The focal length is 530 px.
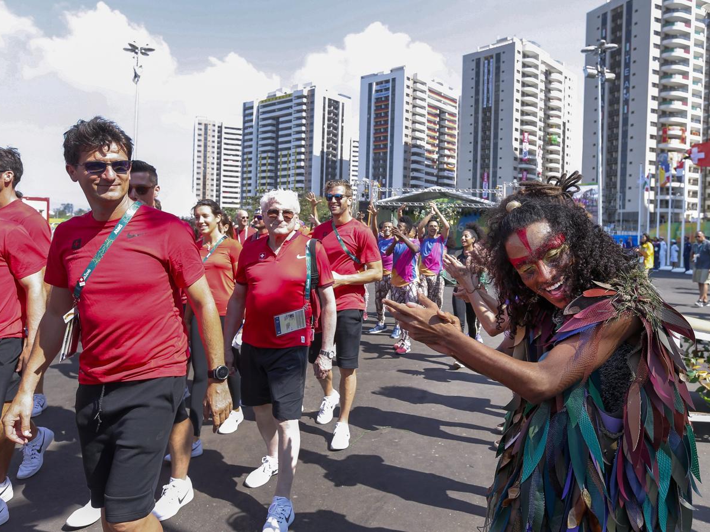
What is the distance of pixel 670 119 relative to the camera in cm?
7851

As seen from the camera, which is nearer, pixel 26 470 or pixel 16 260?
pixel 16 260

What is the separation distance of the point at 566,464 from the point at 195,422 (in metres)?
3.01

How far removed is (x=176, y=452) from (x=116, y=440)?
4.36 feet

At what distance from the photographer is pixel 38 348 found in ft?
8.05

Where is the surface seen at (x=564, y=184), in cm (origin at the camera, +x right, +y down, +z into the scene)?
(93, -36, 238)

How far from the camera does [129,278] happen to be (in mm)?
2236

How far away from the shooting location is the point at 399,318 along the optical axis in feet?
5.20

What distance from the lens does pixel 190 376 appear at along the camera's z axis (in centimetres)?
665

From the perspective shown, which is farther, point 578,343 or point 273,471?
point 273,471

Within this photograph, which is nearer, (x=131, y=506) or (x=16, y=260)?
(x=131, y=506)

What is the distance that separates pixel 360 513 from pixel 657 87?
92862 mm

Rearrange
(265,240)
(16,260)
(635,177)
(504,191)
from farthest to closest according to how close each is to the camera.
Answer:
(635,177) > (504,191) > (265,240) > (16,260)

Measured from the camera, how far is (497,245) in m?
1.99

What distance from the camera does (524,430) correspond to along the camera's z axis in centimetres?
179

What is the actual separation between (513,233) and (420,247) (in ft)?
24.6

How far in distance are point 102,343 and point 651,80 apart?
304 ft

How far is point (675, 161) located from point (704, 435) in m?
68.5

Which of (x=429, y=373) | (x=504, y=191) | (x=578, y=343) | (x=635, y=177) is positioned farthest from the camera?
(x=635, y=177)

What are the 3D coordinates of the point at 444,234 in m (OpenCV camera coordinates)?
(1.42, -0.49, 8.51)

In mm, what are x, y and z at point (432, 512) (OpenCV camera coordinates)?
(479, 1534, 3320)

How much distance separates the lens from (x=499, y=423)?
501 centimetres

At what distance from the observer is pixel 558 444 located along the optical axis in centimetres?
169
